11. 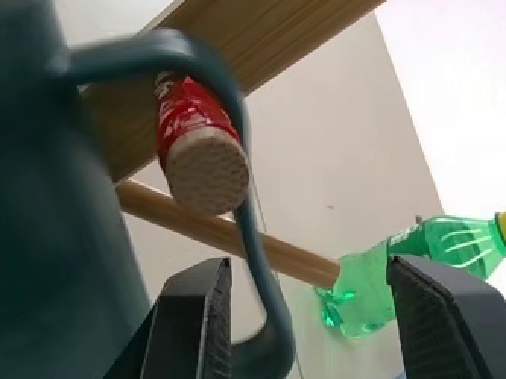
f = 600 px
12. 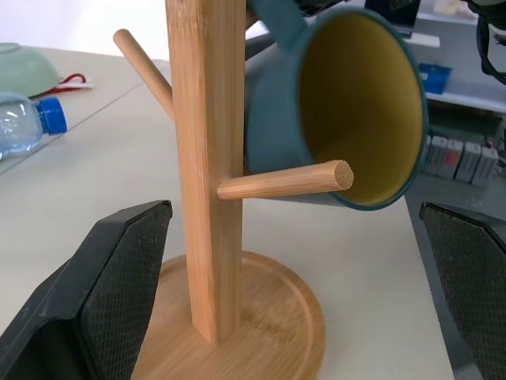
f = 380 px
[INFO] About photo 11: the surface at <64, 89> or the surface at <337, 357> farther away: surface at <337, 357>
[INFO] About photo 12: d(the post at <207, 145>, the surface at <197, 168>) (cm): 1.2
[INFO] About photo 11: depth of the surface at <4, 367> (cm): 9.4
